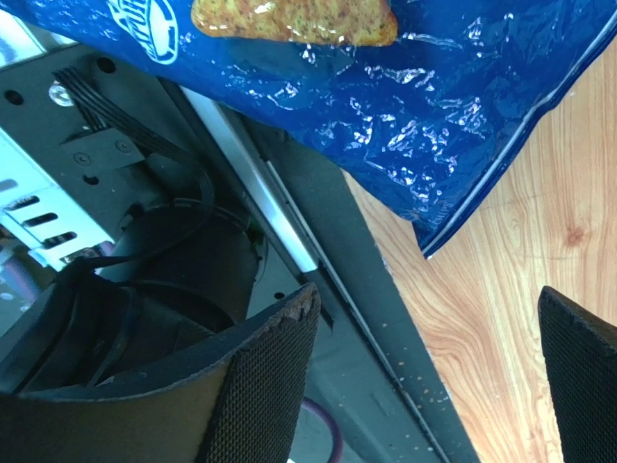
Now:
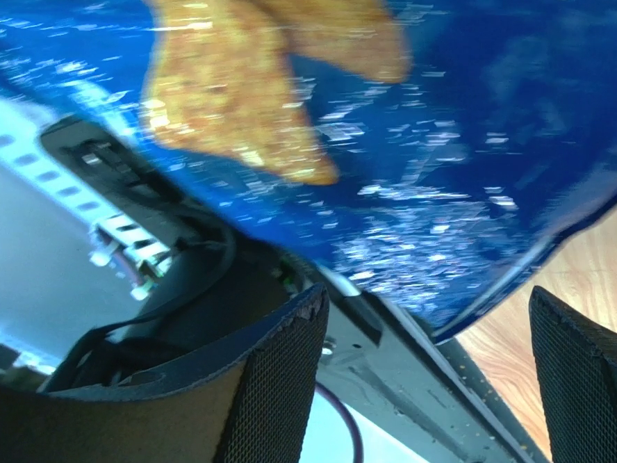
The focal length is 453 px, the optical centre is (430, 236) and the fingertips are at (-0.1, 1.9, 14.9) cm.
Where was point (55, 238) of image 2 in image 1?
out of view
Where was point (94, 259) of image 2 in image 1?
out of view
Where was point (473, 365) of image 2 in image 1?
[419, 342]
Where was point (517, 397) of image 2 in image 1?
[459, 377]
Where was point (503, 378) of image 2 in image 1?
[447, 354]
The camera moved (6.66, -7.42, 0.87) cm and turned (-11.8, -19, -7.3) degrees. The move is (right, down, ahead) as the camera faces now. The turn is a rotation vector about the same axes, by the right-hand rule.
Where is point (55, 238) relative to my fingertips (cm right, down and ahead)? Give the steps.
Same point in image 1: out of view, so can't triangulate
Estimated depth ≈ 27.8 cm
Right of the camera ≈ -23.3 cm
Down from the camera ≈ 0.1 cm
Offset = (right, down, depth) − fingertips = (-23.3, 0.1, 27.8) − (-0.1, 1.9, 14.9) = (-23.2, -1.8, 12.9) cm
Between the fingers? no
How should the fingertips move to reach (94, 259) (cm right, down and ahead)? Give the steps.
Same point in image 1: out of view, so can't triangulate
Estimated depth ≈ 27.3 cm
Right of the camera ≈ -20.6 cm
Down from the camera ≈ 1.4 cm
Offset = (right, down, depth) − fingertips = (-20.6, 1.4, 27.3) − (-0.1, 1.9, 14.9) = (-20.5, -0.5, 12.4) cm
Between the fingers? no
